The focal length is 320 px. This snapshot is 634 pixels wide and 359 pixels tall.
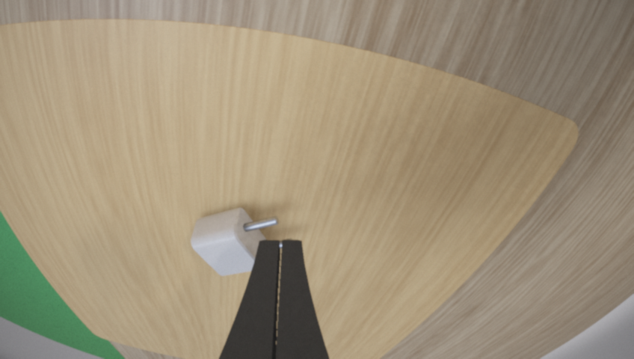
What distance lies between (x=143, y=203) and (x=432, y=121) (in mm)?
158

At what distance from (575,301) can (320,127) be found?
41.1 cm

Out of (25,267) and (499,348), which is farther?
(25,267)

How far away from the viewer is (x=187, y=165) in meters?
0.149

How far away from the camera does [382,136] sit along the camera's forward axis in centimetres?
14.0

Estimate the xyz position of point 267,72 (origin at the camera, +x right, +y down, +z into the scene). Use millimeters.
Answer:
(-19, -41, 119)

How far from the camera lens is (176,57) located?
11.2 centimetres

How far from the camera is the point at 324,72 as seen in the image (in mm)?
119

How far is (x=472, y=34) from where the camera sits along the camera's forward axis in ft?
0.353

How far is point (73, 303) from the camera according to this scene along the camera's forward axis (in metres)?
0.274

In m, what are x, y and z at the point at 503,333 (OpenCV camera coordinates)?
(0.242, 0.200, 0.339)

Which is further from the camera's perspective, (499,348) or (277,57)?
(499,348)

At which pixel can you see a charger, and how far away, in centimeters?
[229, 240], 15.3 centimeters

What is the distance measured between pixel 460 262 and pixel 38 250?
348mm

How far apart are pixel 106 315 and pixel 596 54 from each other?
18.21 inches

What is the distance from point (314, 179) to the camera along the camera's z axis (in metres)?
0.156

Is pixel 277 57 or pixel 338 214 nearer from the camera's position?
pixel 277 57

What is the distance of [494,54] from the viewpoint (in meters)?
0.112
